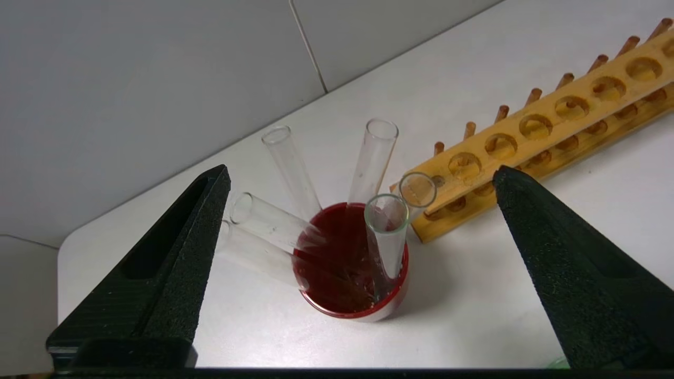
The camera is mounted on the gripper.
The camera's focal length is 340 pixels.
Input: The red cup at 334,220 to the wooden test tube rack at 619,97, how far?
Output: around 9.0 inches
